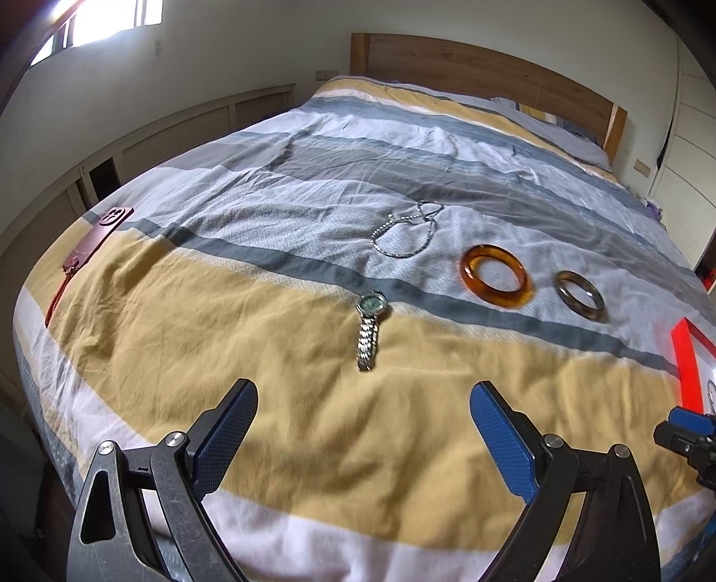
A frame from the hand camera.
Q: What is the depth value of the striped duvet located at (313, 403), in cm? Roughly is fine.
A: 16 cm
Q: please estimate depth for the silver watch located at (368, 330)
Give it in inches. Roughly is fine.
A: 8 in
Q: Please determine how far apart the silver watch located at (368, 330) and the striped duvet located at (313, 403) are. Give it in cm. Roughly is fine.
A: 7 cm
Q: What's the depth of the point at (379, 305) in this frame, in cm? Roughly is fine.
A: 22 cm
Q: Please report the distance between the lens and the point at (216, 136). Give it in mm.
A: 1140 mm
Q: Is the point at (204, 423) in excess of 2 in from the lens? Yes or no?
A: Yes
